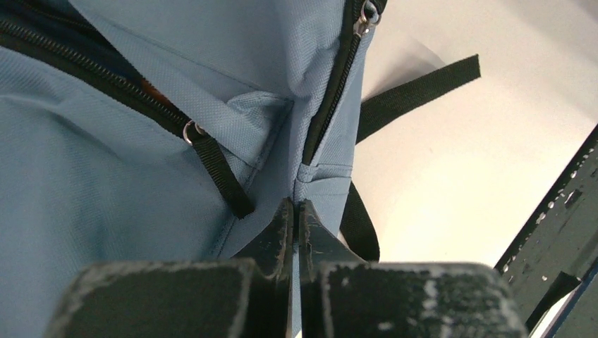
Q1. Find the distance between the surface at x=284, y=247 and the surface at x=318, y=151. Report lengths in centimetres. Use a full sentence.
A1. Taking depth into account, the surface at x=284, y=247 and the surface at x=318, y=151 are 5.8 centimetres apart.

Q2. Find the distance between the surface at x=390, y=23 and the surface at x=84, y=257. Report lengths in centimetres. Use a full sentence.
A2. Taking depth into account, the surface at x=390, y=23 and the surface at x=84, y=257 are 28.9 centimetres apart.

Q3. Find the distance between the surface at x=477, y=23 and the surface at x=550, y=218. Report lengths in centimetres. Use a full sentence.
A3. Taking depth into account, the surface at x=477, y=23 and the surface at x=550, y=218 are 17.8 centimetres apart.

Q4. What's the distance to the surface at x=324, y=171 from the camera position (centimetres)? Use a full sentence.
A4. Relative to the camera, the surface at x=324, y=171 sits at a depth of 14.4 centimetres.

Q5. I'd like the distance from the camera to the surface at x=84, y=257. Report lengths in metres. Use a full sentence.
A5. Looking through the camera, the surface at x=84, y=257 is about 0.192 metres away.

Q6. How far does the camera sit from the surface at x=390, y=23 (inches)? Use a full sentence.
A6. The range from the camera to the surface at x=390, y=23 is 10.2 inches.

